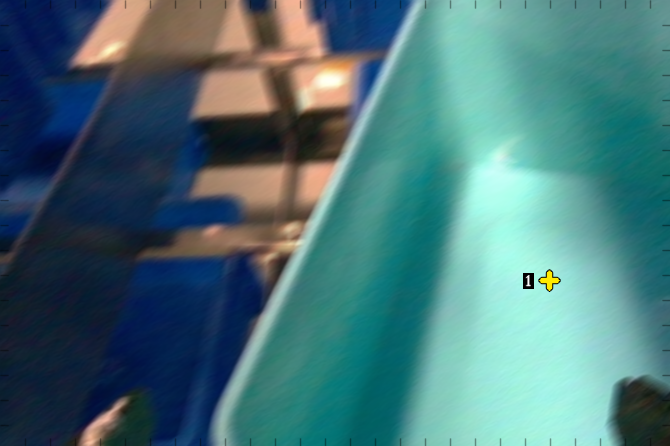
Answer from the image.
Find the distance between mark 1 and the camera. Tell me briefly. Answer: The estimated depth of mark 1 from the camera is 30.3cm.
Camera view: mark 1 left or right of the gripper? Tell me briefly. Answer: Horizontally, mark 1 is offset from the gripper to the right.
